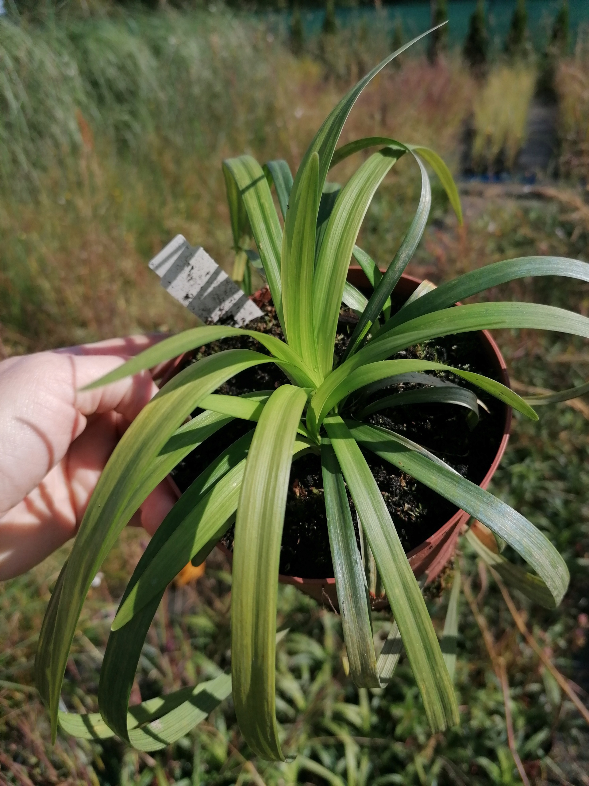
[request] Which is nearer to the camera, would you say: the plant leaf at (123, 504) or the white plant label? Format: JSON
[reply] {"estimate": "plant leaf"}
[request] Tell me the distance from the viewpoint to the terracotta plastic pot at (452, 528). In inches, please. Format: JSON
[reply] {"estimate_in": 9.8}
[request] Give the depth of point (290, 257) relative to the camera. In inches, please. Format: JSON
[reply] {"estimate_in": 8.6}
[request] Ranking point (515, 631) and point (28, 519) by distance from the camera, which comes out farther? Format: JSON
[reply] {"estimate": "point (515, 631)"}
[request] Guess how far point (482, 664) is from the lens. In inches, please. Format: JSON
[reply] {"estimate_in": 15.5}
